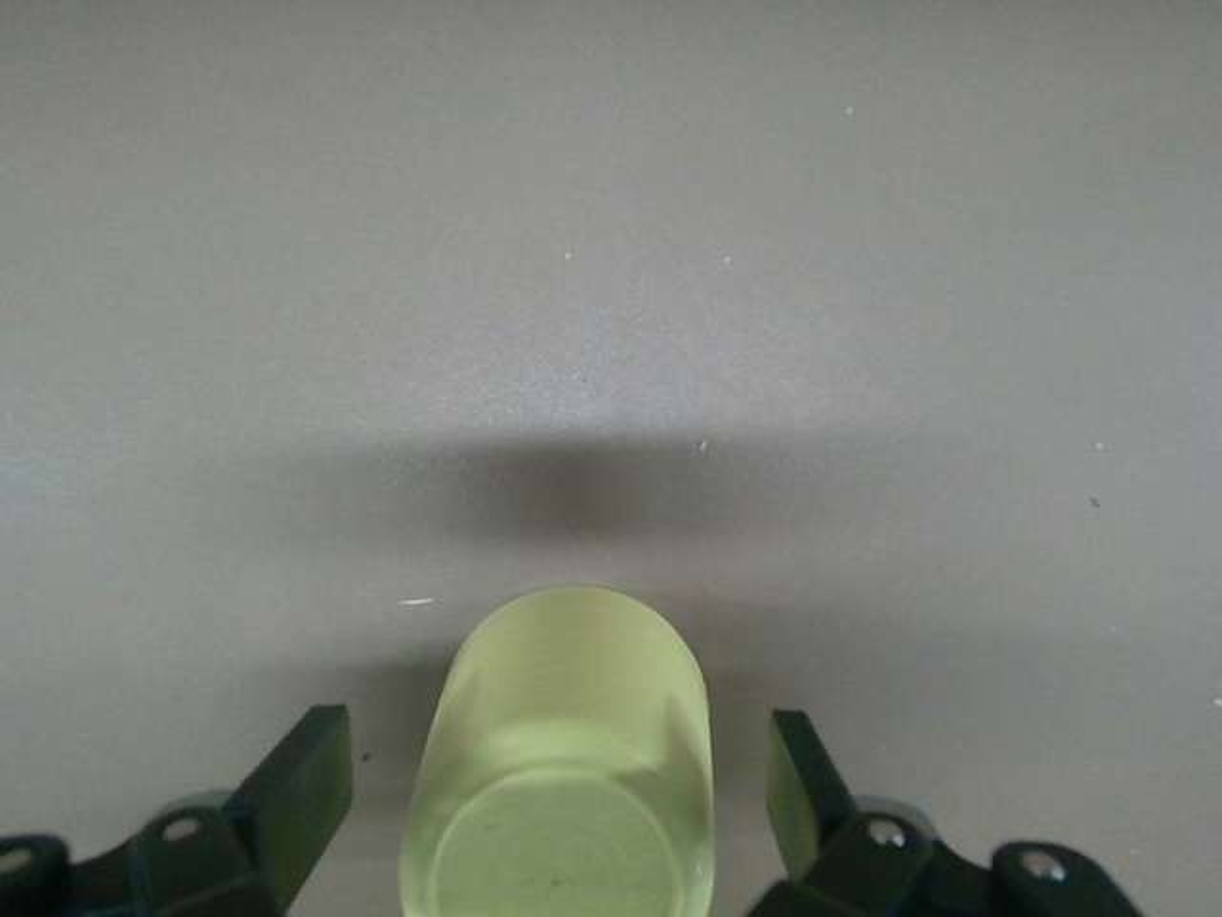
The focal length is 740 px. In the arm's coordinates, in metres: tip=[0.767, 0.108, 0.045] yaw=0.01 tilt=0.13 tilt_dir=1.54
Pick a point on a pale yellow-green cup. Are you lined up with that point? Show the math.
Pale yellow-green cup: pixel (562, 801)
Where the gripper would land: (567, 730)
Error right in the image ≈ 0.001 m
Error up in the image ≈ 0.000 m
Image right, in the arm's axes = (cos(yaw), sin(yaw)) = (cos(0.01), sin(0.01)) = (1.000, 0.010)
Image up, in the arm's axes = (-sin(yaw), cos(yaw)) = (-0.010, 1.000)
Move = error right · image right + error up · image up = 0.001 · (1.000, 0.010) + 0.000 · (-0.010, 1.000) = (0.001, 0.000) m
Target = tip + move = (0.767, 0.108) + (0.001, 0.000) = (0.768, 0.108) m
Length of the move = √(0.001² + 0.000²) = 0.001 m
Lined up (within 0.02 m)? 0.001 < 0.02, so yes
